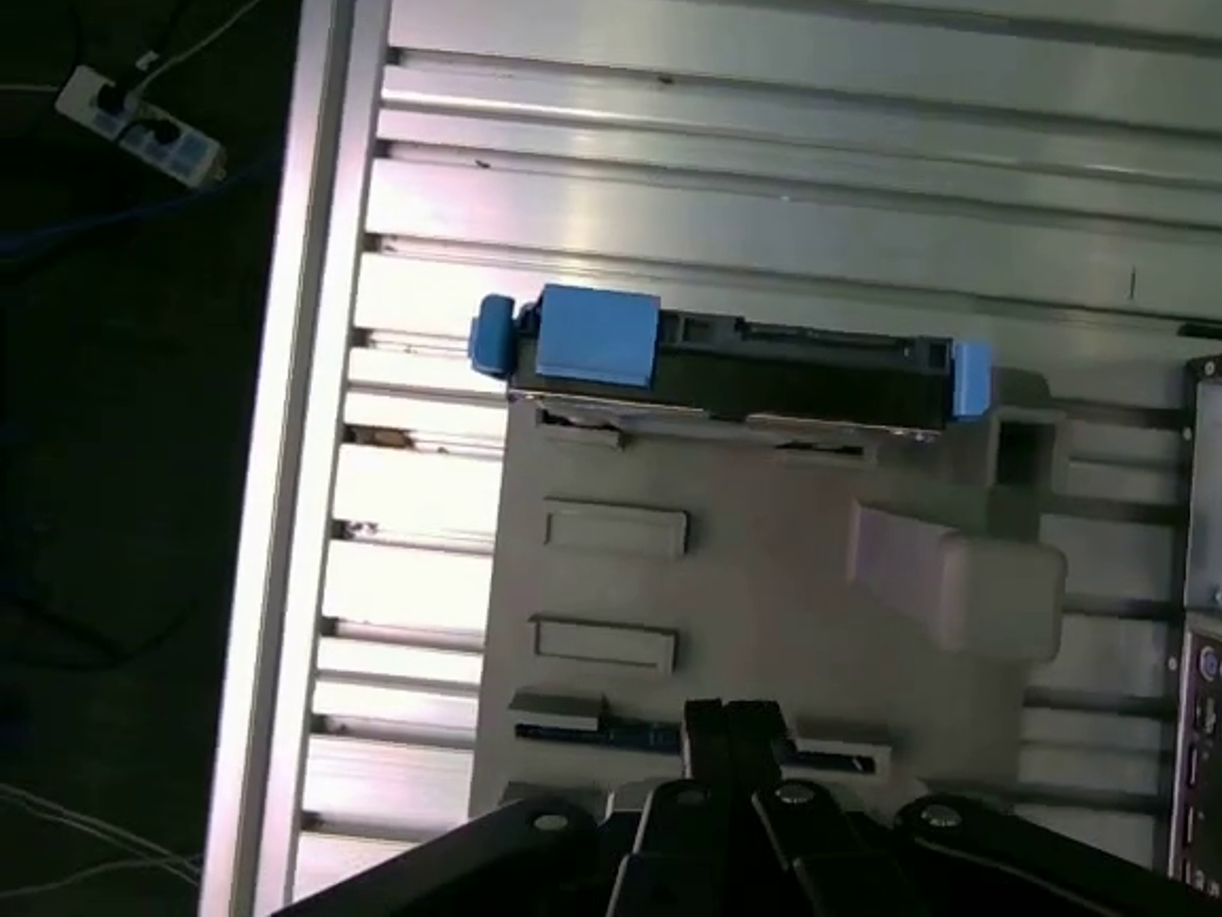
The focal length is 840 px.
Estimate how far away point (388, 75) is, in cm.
35.1
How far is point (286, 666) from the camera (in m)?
0.34
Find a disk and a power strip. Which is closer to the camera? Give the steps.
Disk: pixel (721, 365), depth ≈ 19.1 cm
Power strip: pixel (140, 121), depth ≈ 116.1 cm
Compare the depths: 19.1 < 116.1
Closer to the camera: disk
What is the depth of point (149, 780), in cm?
117.0
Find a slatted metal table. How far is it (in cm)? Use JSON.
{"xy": [848, 134], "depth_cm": 35.1}
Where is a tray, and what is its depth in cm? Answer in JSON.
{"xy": [784, 600], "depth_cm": 33.5}
